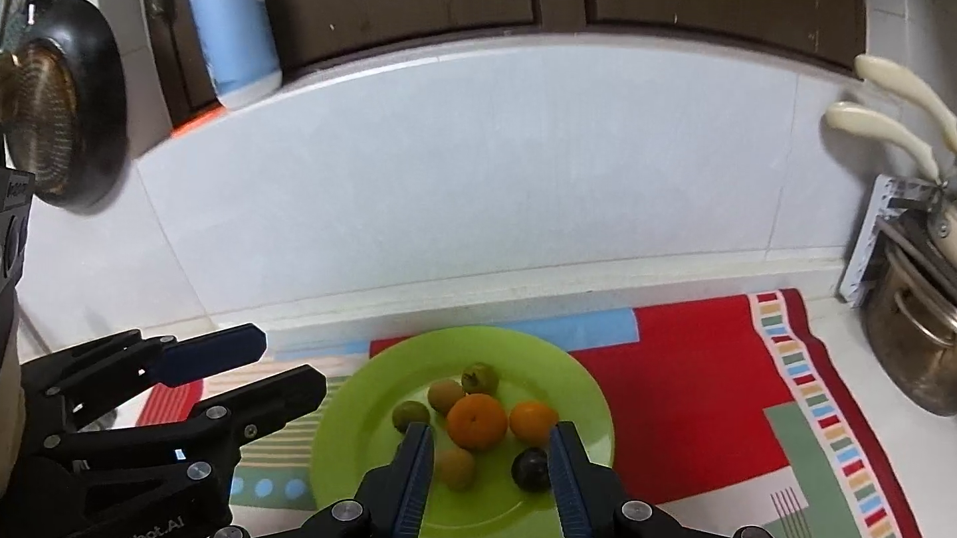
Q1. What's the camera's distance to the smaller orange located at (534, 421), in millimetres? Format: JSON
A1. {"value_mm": 268}

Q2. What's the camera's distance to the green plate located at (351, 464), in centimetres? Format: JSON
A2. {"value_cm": 27.6}

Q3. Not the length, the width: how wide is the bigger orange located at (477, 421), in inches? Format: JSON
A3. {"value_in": 1.6}

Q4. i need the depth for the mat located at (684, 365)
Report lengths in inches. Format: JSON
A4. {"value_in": 12.5}

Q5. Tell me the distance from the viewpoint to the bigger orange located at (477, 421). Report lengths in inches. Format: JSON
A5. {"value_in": 10.5}

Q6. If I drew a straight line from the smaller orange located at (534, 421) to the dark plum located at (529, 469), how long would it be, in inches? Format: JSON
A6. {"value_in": 1.4}

